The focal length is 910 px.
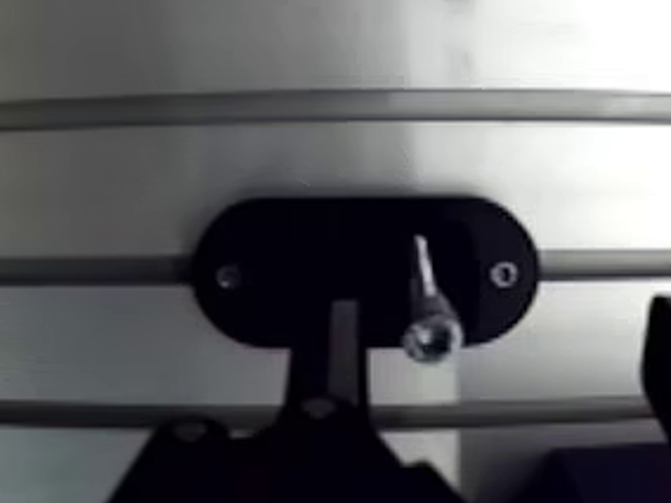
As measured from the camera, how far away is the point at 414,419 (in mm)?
296

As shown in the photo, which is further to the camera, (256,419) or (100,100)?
(256,419)

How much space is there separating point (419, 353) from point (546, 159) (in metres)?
0.081

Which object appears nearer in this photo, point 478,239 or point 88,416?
point 478,239

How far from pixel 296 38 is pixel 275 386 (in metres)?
0.109

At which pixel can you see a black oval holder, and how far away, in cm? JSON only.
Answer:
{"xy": [362, 272], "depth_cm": 26.8}

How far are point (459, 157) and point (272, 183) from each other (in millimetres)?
57

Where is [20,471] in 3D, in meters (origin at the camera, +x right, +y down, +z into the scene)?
(-0.110, 0.077, 0.297)

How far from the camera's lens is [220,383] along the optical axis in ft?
0.946

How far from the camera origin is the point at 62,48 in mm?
265

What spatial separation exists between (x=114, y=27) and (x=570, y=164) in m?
0.145

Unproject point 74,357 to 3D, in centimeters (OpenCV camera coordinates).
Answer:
(-8.5, 3.5, 28.7)

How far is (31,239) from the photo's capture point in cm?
27.9

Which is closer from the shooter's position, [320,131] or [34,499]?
[320,131]

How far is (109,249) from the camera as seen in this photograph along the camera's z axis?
0.916ft

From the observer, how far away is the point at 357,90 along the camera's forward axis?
268mm

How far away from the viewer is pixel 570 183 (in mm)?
273

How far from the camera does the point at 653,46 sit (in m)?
0.263

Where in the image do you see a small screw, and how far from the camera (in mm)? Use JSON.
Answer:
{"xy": [506, 277], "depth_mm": 270}
